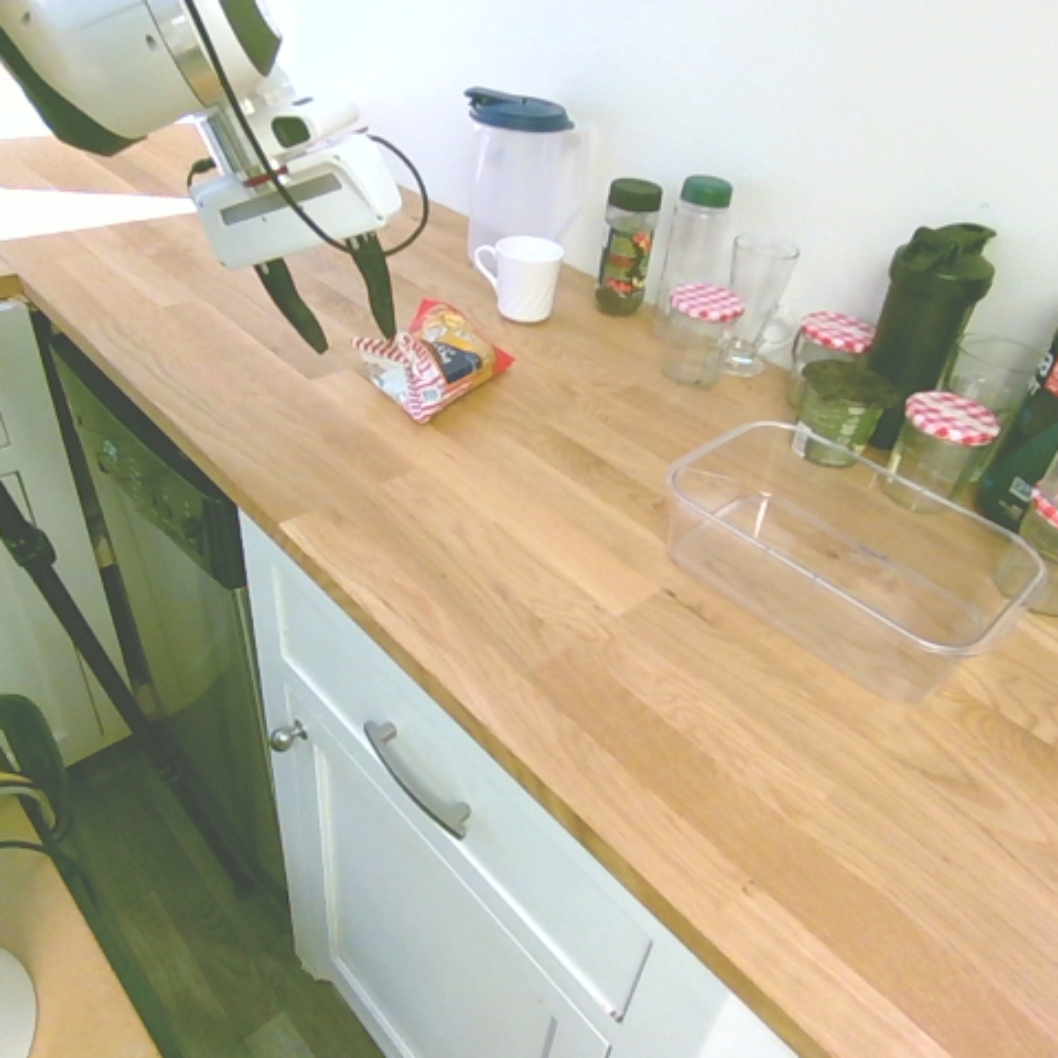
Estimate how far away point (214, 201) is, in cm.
77.3
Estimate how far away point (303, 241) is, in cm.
76.3
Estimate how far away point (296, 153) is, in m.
0.704
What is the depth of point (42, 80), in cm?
56.4
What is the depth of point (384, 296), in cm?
79.0
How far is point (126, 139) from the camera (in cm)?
63.3
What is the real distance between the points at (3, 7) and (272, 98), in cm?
22.8
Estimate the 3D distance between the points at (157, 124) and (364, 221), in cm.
16.9
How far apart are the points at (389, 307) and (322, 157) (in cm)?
14.3
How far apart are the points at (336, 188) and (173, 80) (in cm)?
15.1
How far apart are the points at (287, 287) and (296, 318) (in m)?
0.030
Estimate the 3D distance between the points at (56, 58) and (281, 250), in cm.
24.3
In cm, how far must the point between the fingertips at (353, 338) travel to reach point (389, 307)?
5.5
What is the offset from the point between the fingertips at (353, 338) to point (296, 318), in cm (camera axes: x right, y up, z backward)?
-5.5, 1.9, 0.2
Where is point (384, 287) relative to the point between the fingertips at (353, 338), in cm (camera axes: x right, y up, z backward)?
3.7, 3.7, 4.2
